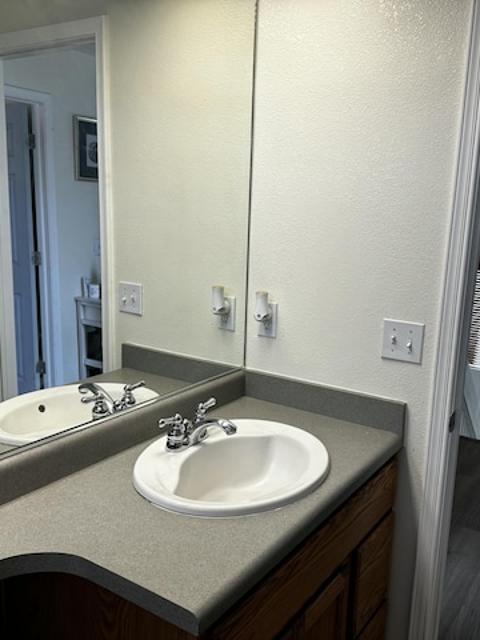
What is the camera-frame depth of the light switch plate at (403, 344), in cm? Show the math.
Edge pixels: (403, 320), (403, 362)
Physical size across the view ≈ 12.2 cm
Size in the image = 362 - 320 = 42 px
Focal length ≈ 570 px
Distance = focal length × physical size / size in the image = 570 × 12.2 / 42 = 165.6 cm
